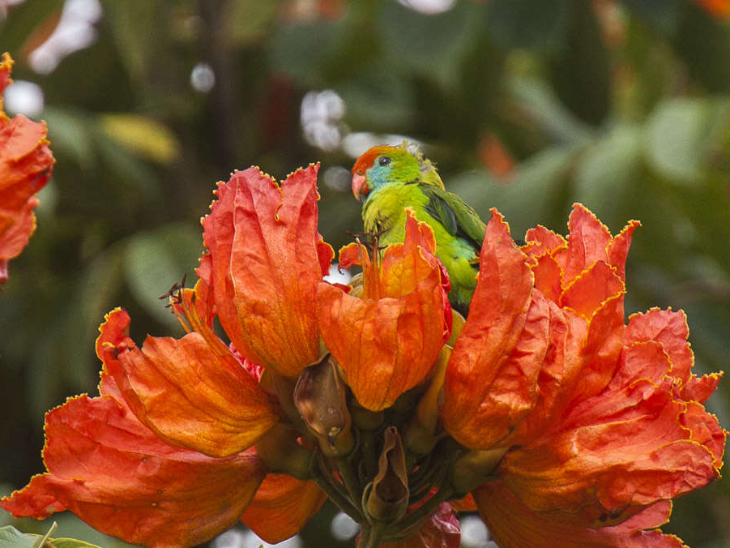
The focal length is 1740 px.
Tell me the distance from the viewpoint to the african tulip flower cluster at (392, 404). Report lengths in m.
0.879 metres
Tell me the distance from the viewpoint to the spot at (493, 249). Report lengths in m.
0.874 metres
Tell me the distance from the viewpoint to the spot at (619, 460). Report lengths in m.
0.861 metres
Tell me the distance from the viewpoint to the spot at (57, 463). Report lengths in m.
0.909 metres
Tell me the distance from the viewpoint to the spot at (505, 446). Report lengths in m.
0.884 metres
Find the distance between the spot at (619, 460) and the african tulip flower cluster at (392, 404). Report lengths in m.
0.116 metres
